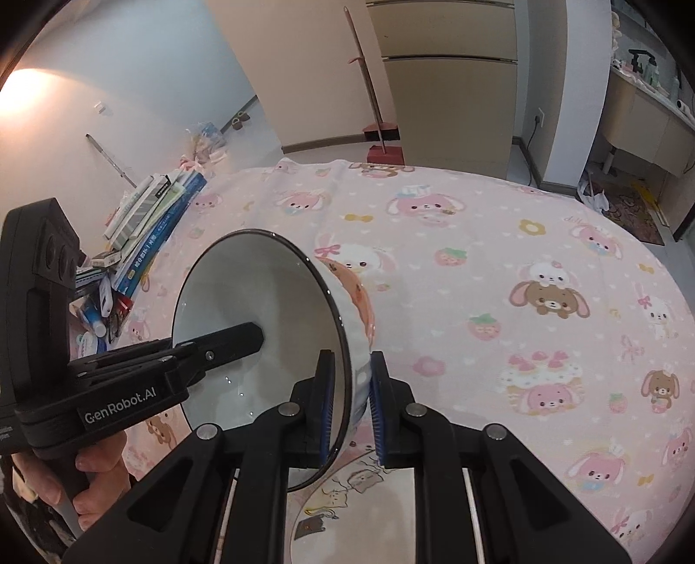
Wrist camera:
With pixel 372,286 set to zero depth, pixel 180,171 sits at 0.194m.
With pixel 427,349 set to zero depth, pixel 194,163 sits at 1.763m.
With pixel 441,451 set to zero depth, pixel 161,162 sits at 1.787m.
The distance from the camera to pixel 366,225 is 0.311m.
The distance from pixel 372,286 to pixel 161,162 is 2.643m.
As the crow flies, pixel 441,451 to pixel 366,225 is 0.279m.
